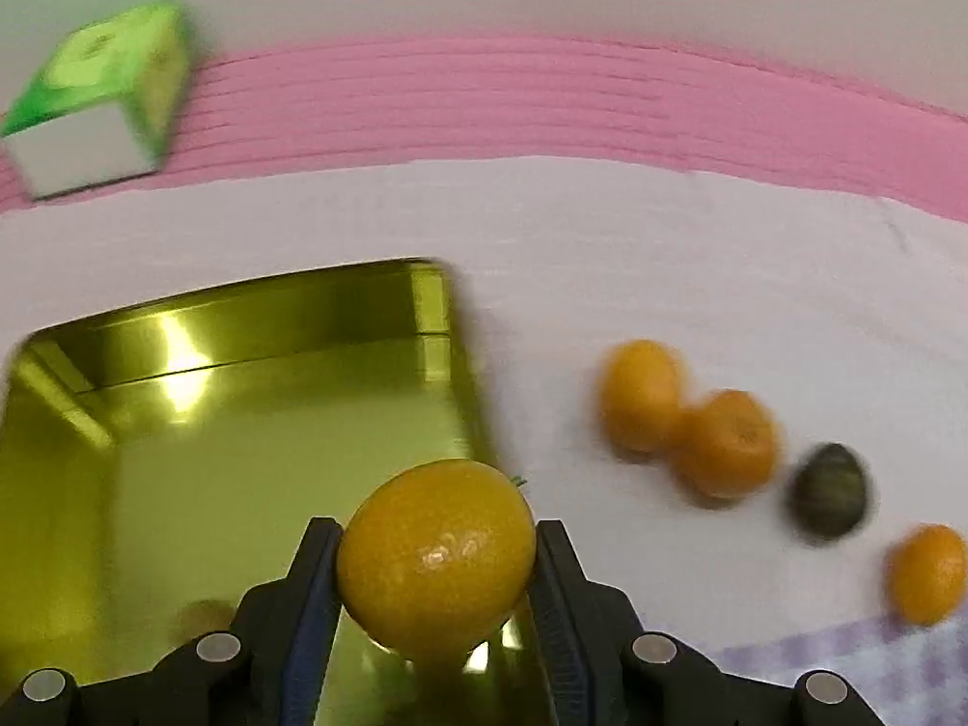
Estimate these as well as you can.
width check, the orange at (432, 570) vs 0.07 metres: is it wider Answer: No
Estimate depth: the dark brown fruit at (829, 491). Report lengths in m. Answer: ~0.177 metres
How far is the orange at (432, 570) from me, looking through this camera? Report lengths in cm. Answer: ~9.5 centimetres
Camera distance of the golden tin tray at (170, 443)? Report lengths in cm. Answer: ~21.5 centimetres
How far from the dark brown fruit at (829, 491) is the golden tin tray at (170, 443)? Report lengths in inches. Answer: ~9.8 inches
